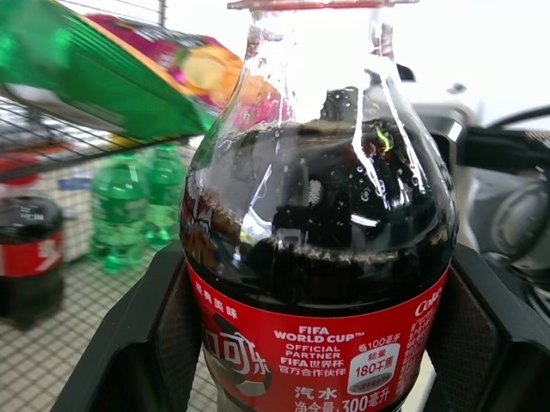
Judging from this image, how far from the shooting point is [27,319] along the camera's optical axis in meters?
0.301

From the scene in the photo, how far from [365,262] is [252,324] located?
23 mm

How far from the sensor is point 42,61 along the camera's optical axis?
12.3cm

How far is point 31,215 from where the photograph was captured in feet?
0.880

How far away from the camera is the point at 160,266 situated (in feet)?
0.245

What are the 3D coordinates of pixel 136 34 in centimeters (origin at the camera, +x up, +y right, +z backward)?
(15.1, -12.0, -29.1)

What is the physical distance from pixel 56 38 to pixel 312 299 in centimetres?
13.0

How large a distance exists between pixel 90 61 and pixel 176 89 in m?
0.051

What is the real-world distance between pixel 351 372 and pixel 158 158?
36.7 cm

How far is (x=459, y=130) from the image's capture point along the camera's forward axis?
0.404 feet

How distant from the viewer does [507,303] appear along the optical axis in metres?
0.063

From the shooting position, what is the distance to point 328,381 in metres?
0.064

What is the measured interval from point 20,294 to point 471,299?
1.108 feet

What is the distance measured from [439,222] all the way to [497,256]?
22.1 centimetres

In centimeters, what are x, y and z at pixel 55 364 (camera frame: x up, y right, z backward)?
(-13.4, -18.8, -28.7)

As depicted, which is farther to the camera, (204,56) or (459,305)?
(204,56)

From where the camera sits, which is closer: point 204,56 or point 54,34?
point 54,34

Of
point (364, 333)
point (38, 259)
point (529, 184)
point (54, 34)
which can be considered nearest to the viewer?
point (364, 333)

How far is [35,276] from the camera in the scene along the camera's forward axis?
28.2 centimetres

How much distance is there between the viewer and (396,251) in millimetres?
58

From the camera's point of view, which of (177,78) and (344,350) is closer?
(344,350)

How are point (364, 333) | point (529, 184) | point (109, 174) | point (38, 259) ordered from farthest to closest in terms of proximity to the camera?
point (109, 174), point (38, 259), point (529, 184), point (364, 333)

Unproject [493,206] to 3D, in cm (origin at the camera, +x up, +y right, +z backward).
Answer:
(0.1, 14.1, -21.5)
